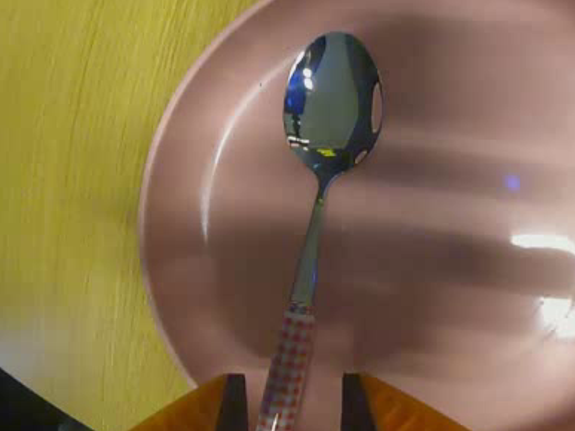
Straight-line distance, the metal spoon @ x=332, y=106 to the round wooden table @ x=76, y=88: 15.5 cm.
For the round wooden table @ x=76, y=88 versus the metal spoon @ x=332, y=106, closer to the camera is the metal spoon.
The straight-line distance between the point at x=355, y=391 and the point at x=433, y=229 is 7.0 cm.
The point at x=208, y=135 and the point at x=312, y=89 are 4.5 cm apart.
